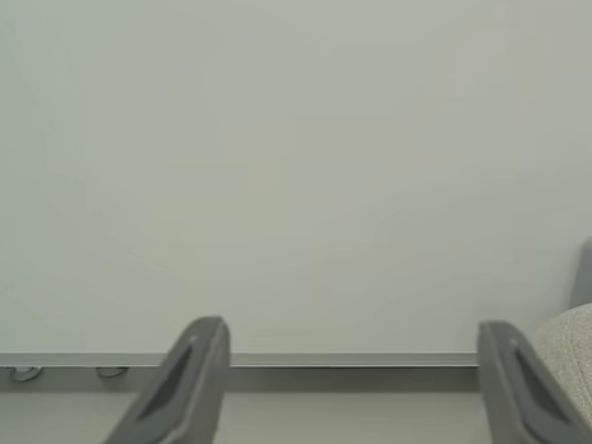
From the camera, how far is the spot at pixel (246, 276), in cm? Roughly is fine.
Approximately 66 centimeters.
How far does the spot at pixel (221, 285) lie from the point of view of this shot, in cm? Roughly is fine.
Roughly 67 centimeters.
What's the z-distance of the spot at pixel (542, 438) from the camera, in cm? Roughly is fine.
Around 8 centimeters.
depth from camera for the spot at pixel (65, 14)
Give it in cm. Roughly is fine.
About 55 centimeters from the camera.
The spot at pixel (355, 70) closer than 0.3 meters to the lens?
No.
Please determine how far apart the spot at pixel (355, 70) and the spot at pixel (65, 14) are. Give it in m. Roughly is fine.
Looks like 0.25 meters.
